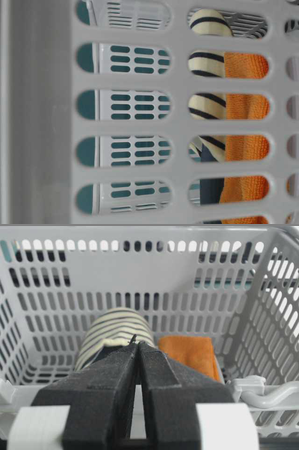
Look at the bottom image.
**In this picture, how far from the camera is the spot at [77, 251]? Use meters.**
about 0.418 meters

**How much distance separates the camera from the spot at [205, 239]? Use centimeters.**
about 40.6 centimeters

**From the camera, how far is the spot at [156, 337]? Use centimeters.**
about 52.4 centimeters

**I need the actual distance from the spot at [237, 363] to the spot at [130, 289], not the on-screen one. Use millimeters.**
about 245 millimeters

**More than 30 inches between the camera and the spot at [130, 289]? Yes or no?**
no

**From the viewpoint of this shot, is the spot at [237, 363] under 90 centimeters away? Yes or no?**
yes

